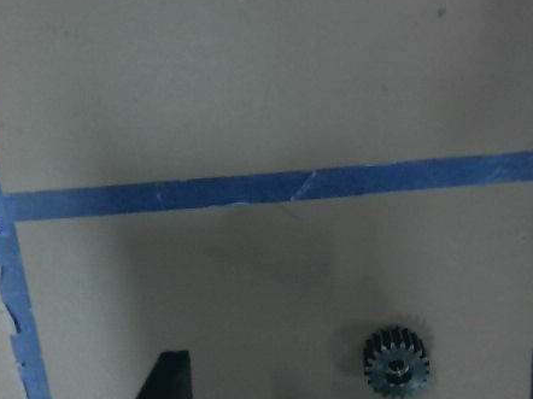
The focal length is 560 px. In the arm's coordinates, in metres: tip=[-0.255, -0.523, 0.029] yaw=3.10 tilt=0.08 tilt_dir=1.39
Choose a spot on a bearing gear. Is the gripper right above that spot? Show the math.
Bearing gear: pixel (396, 353)
Spot straight below the gripper: (352, 310)
Error right in the image ≈ 0.013 m
Error up in the image ≈ -0.011 m
Image right, in the arm's axes = (cos(yaw), sin(yaw)) = (cos(3.10), sin(3.10)) = (-0.999, 0.042)
Image up, in the arm's axes = (-sin(yaw), cos(yaw)) = (-0.042, -0.999)
Move = error right * image right + error up * image up = 0.013 * (-0.999, 0.042) + (-0.011) * (-0.042, -0.999) = (-0.013, 0.012) m
New position = tip + move = (-0.255, -0.523) + (-0.013, 0.012) = (-0.268, -0.511) m
Distance to move = sqrt((-0.013)^2 + 0.012^2) = 0.018 m
Lined up (within 0.02 m)? 0.018 < 0.02, so yes
